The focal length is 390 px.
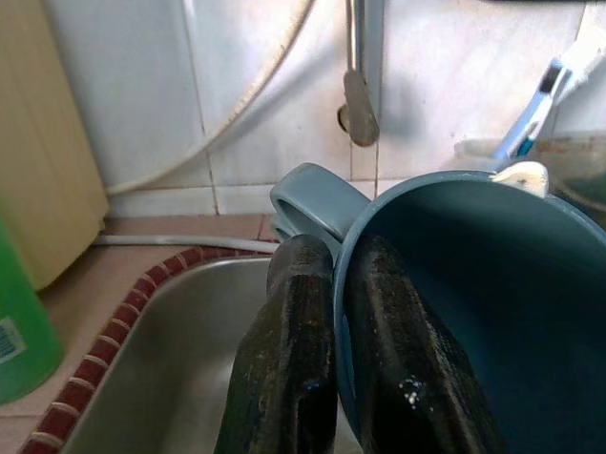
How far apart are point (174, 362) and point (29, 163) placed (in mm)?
213

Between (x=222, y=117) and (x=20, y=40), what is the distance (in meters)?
0.178

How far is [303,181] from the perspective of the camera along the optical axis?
0.362 ft

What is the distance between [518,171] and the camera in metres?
0.088

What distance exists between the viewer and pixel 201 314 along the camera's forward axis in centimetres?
38.7

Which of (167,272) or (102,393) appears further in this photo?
(167,272)

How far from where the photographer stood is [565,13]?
0.362m

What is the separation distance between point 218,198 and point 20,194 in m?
0.201

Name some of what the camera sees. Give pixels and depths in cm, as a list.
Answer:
- mug wall (475,315): 13.2 cm

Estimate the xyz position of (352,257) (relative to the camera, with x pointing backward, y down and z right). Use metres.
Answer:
(-0.083, 0.006, 0.011)

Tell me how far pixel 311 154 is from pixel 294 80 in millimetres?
81

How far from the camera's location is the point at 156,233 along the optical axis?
42.6 centimetres

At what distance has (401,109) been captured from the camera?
0.404 m

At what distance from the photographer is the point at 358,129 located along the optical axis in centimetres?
34.2

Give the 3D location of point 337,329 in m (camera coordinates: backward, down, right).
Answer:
(-0.071, 0.019, 0.006)

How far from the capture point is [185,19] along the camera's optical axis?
369mm

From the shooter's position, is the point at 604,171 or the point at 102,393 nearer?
the point at 102,393

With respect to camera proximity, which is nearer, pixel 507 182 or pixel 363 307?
pixel 363 307
